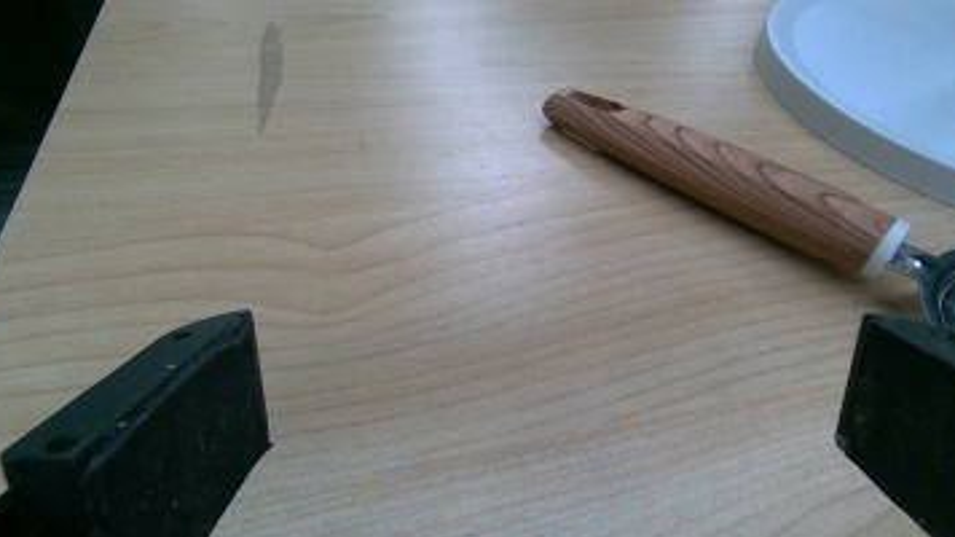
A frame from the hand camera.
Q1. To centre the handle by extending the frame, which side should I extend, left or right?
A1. Right

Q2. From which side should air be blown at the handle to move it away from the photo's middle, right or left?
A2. Left

